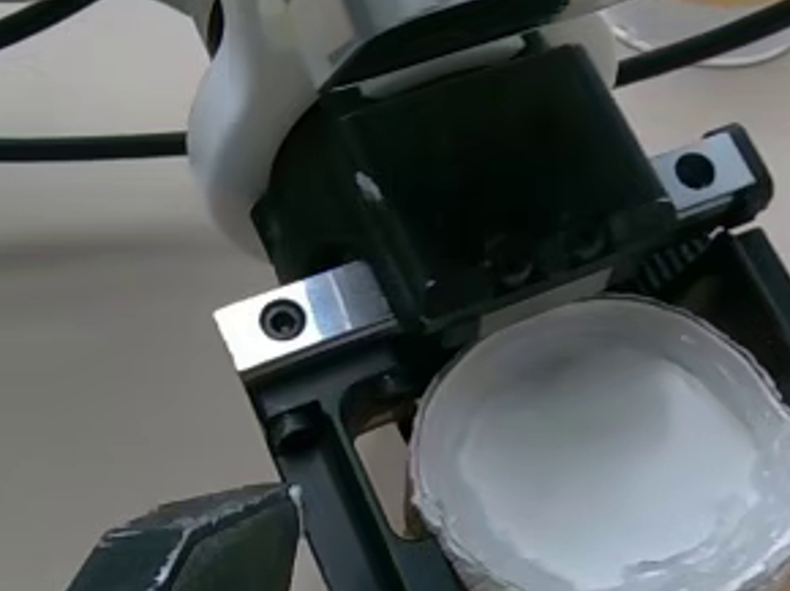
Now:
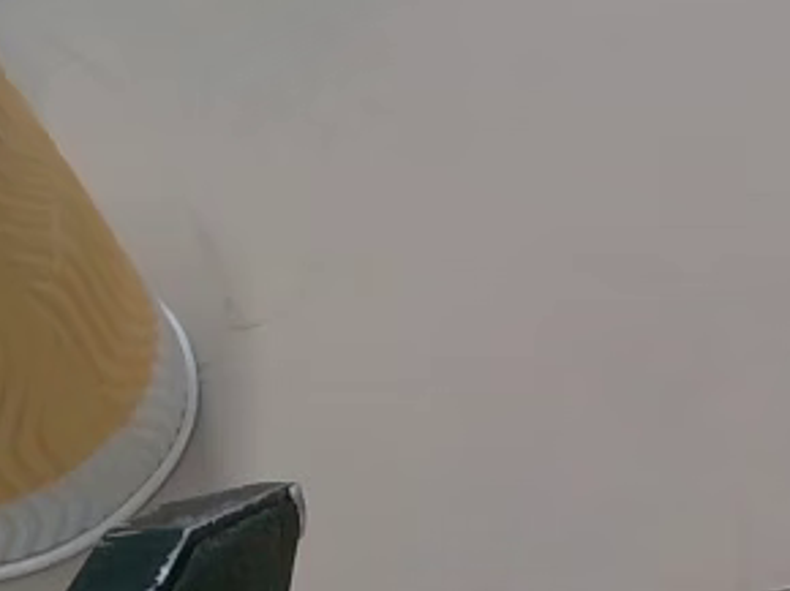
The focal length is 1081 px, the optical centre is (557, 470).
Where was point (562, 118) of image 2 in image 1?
out of view
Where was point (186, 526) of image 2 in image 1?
on the gripper
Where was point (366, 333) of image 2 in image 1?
out of view
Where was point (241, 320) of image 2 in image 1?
out of view
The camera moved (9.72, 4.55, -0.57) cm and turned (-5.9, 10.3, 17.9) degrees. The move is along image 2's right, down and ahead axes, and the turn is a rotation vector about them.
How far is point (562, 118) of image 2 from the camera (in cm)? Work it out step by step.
Match in image 1: out of view, so can't triangulate
Estimated depth ≈ 26.9 cm
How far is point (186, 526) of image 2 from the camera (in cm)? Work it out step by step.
Match in image 1: it moves with the camera, so can't triangulate
Estimated depth ≈ 7.8 cm
